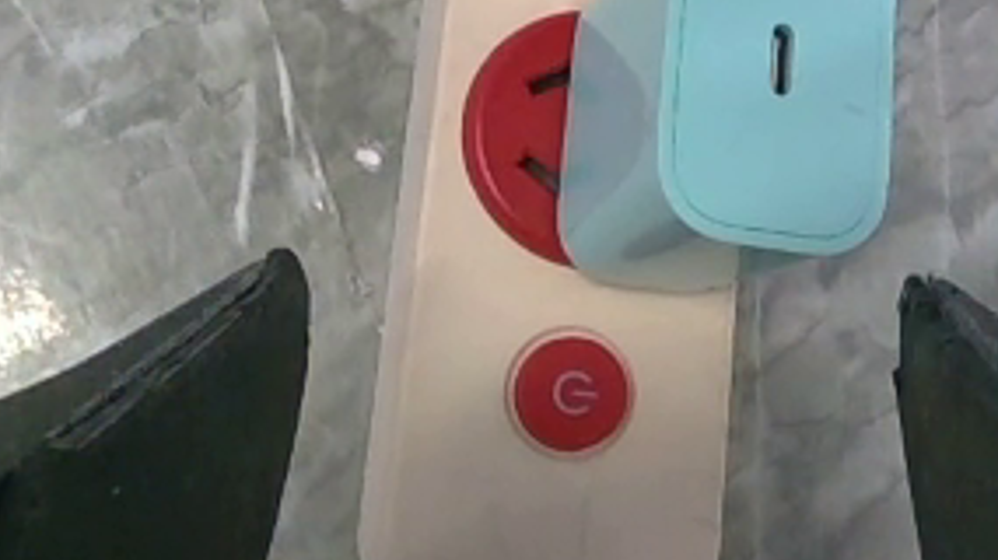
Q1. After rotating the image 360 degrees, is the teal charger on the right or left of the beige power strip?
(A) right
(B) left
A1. (A) right

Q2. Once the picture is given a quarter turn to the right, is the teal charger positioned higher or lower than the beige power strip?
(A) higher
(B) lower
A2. (B) lower

